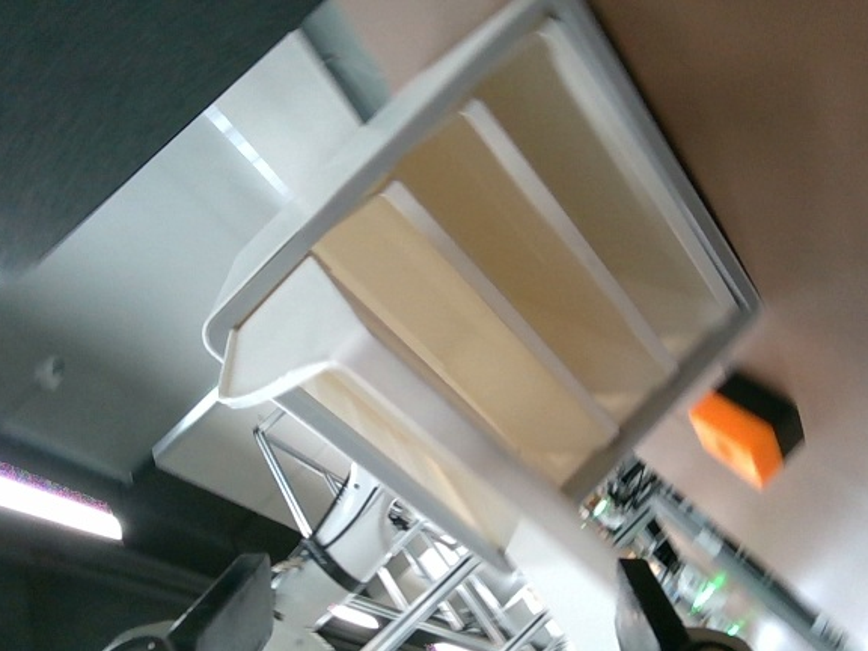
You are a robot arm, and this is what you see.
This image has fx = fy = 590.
(1) What is the vertical displacement of the drawer near x=489, y=315 from the gripper axis in the gripper's frame, in cm? A rough figure will do.
Solution: Up: 8 cm.
(2) Estimate how much forward motion is left before the fingertips draw even with the drawer near x=489, y=315. [cm] A rough figure will do.
Solution: 23 cm.
